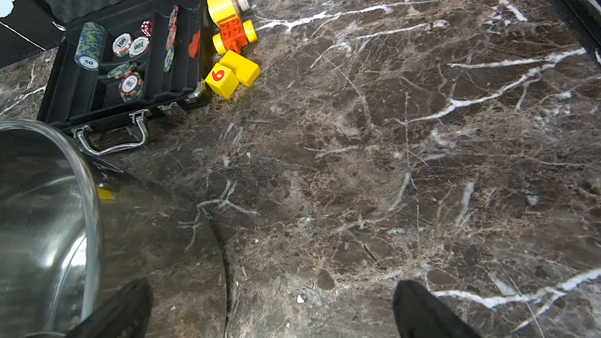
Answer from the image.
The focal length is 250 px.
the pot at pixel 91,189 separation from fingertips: 12 centimeters
